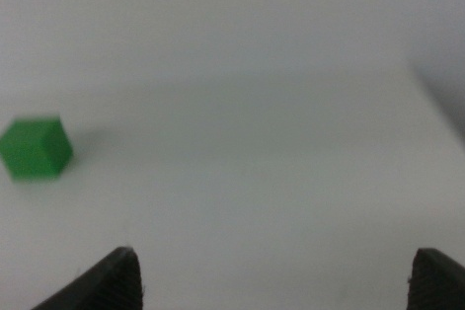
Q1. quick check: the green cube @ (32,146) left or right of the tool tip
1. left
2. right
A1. 1. left

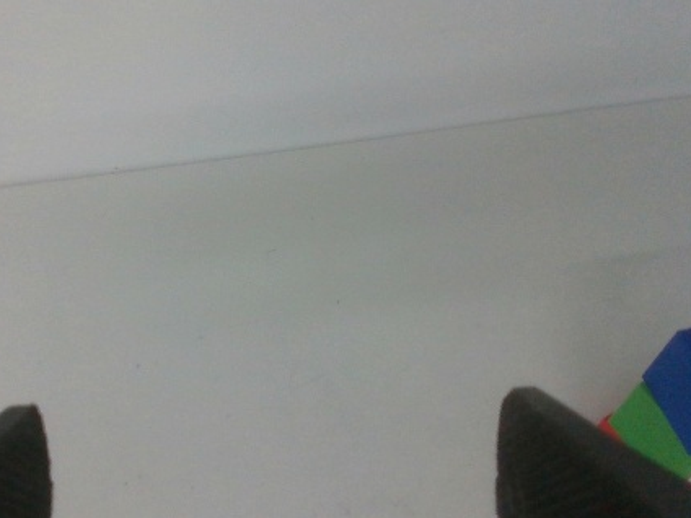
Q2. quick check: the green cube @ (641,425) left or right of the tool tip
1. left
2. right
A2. 2. right

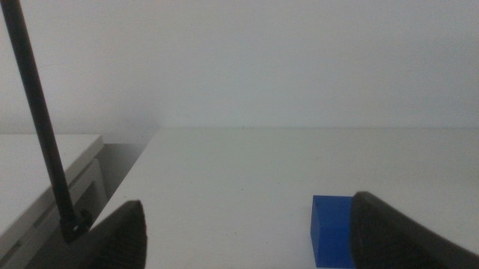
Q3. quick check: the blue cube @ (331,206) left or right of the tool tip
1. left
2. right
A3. 2. right

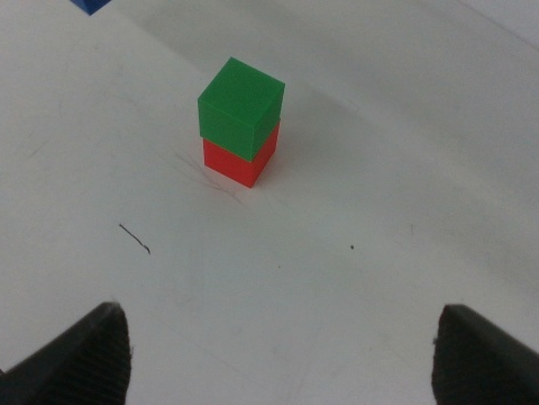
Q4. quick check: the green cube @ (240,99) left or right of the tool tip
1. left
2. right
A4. 1. left

